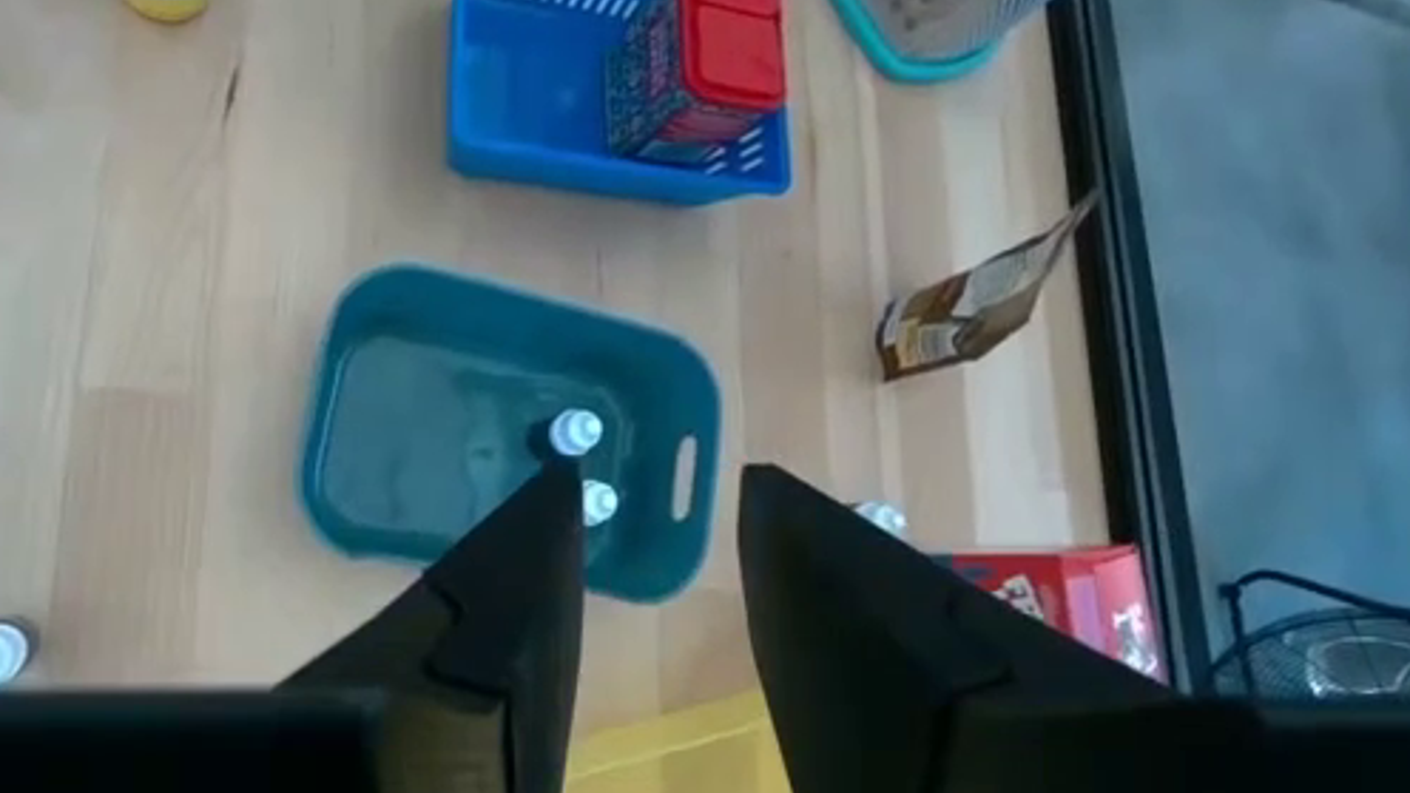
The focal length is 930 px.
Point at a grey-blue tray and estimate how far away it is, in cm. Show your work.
Location: (393, 450)
Edges: (314, 399), (715, 465)
Apparent span = √((715 - 314)² + (465 - 399)²) = 406 px
Physical span ≈ 15.8 cm
Distance = focal length × physical span / apparent span = 930 × 15.8 / 406 = 36.2 cm
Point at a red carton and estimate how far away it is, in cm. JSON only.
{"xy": [709, 35], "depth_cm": 37.0}
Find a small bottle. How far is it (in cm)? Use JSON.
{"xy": [575, 436], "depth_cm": 35.9}
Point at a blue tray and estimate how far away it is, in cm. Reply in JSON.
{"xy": [535, 123], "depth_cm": 42.6}
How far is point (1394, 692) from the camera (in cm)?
143.2
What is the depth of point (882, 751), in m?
0.07
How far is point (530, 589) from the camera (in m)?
0.07
